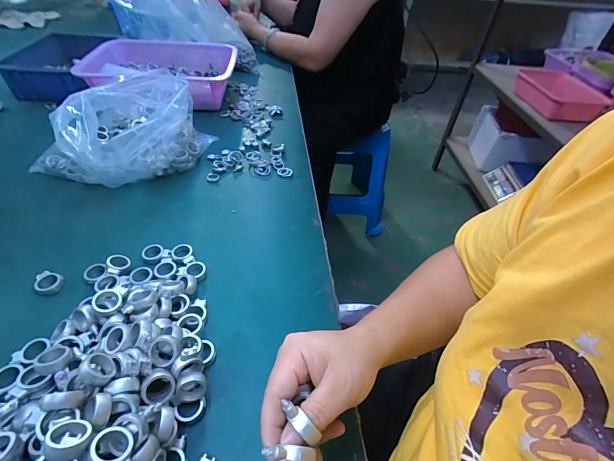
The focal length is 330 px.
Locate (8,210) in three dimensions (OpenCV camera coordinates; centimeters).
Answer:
(-43.3, -3.0, 47.1)

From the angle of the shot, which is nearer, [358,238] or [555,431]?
[555,431]

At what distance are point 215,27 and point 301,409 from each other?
91.3 cm

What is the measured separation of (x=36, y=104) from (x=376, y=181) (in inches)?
41.80

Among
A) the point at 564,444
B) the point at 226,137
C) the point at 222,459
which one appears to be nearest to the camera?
the point at 564,444

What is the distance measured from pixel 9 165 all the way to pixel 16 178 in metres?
0.042

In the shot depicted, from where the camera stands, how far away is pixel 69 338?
31.1 centimetres

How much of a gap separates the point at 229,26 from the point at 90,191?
575mm

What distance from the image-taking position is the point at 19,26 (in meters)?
1.011

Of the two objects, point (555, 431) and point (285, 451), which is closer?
point (555, 431)

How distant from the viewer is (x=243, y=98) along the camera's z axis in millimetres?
754

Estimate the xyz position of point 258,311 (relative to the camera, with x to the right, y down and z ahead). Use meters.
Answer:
(-0.056, 0.094, 0.375)

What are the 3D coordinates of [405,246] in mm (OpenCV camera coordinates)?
(436, 73, 1441)

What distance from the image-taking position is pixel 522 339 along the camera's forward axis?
0.203m

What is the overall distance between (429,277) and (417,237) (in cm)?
120.5

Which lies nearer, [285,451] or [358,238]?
[285,451]

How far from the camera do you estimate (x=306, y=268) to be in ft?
1.388

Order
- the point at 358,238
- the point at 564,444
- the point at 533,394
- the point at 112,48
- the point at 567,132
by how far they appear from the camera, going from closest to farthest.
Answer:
the point at 564,444, the point at 533,394, the point at 112,48, the point at 567,132, the point at 358,238

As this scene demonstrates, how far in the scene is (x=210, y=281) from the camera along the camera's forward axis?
0.398 metres

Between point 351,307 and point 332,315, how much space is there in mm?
296

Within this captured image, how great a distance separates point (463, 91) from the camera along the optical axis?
1.574 metres

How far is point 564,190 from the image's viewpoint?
206mm

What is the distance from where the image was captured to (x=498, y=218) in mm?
295
